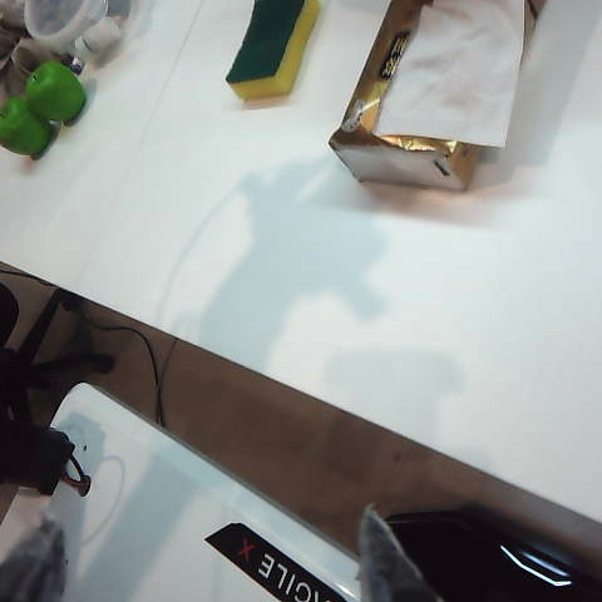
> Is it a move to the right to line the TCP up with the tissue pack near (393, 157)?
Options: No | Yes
Yes
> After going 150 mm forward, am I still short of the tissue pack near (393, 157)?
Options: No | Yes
Yes
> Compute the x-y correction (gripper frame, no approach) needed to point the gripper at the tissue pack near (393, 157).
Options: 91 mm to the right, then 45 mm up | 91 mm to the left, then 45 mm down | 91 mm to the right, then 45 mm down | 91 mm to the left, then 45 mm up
91 mm to the right, then 45 mm down
